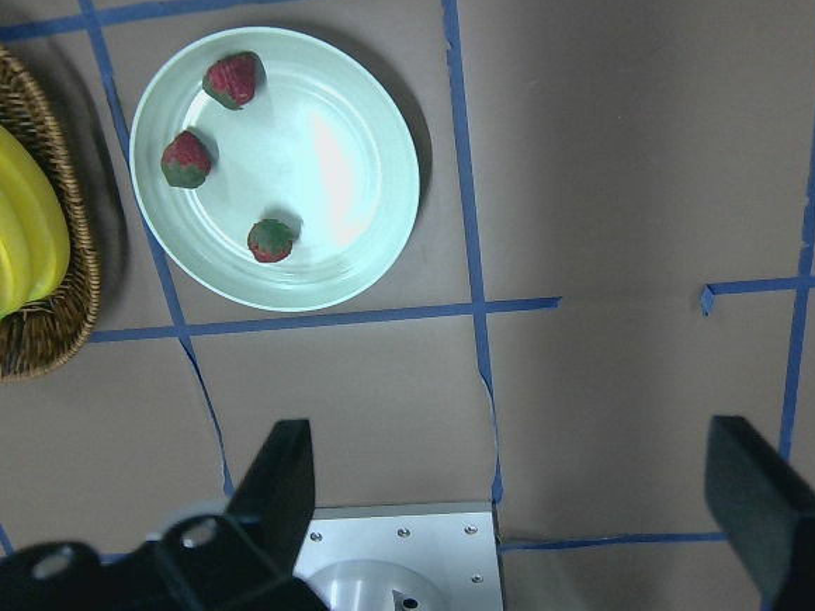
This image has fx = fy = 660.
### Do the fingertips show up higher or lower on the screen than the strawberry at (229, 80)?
lower

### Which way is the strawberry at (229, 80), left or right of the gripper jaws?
left

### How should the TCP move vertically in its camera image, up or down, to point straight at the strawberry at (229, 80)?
up

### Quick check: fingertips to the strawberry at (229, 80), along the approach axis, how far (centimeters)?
28

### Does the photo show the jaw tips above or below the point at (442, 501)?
above

